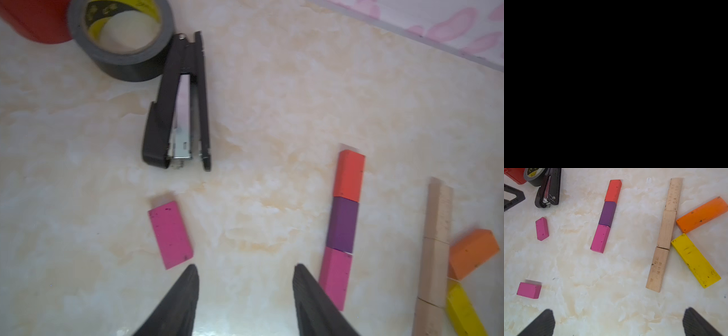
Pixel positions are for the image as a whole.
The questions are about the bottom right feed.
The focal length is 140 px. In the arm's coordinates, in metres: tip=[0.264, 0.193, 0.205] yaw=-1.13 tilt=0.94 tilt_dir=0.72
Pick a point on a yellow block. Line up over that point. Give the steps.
Yellow block: pixel (695, 261)
Going straight down, the gripper lands at: (653, 310)
Error right in the image: about 0.081 m
Error up in the image: about 0.075 m
Image right, in the arm's axes = (cos(yaw), sin(yaw)) = (cos(-1.13), sin(-1.13)) = (0.427, -0.904)
Image up, in the arm's axes = (-sin(yaw), cos(yaw)) = (0.904, 0.427)
Move = error right * image right + error up * image up = 0.081 * (0.427, -0.904) + 0.075 * (0.904, 0.427) = (0.102, -0.041) m
New position = tip + move = (0.264, 0.193) + (0.102, -0.041) = (0.366, 0.152) m
Length of the move = sqrt(0.102^2 + (-0.041)^2) = 0.110 m
Lined up before the move (within 0.02 m)? 0.110 >= 0.02, so no
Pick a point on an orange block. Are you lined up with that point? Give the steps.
Orange block: pixel (702, 214)
Going straight down, the gripper lands at: (653, 310)
Error right in the image: about 0.109 m
Error up in the image: about 0.155 m
Image right, in the arm's axes = (cos(yaw), sin(yaw)) = (cos(-1.13), sin(-1.13)) = (0.427, -0.904)
Image up, in the arm's axes = (-sin(yaw), cos(yaw)) = (0.904, 0.427)
Move = error right * image right + error up * image up = 0.109 * (0.427, -0.904) + 0.155 * (0.904, 0.427) = (0.187, -0.032) m
New position = tip + move = (0.264, 0.193) + (0.187, -0.032) = (0.451, 0.161) m
Length of the move = sqrt(0.187^2 + (-0.032)^2) = 0.190 m
Lined up (within 0.02 m)? 0.190 >= 0.02, so no
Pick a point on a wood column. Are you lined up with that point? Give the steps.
Wood column: pixel (665, 233)
Going straight down, the gripper lands at: (653, 310)
Error right in the image: about 0.038 m
Error up in the image: about 0.129 m
Image right, in the arm's axes = (cos(yaw), sin(yaw)) = (cos(-1.13), sin(-1.13)) = (0.427, -0.904)
Image up, in the arm's axes = (-sin(yaw), cos(yaw)) = (0.904, 0.427)
Move = error right * image right + error up * image up = 0.038 * (0.427, -0.904) + 0.129 * (0.904, 0.427) = (0.133, 0.021) m
New position = tip + move = (0.264, 0.193) + (0.133, 0.021) = (0.397, 0.214) m
Length of the move = sqrt(0.133^2 + 0.021^2) = 0.135 m
Lined up (within 0.02 m)? 0.135 >= 0.02, so no
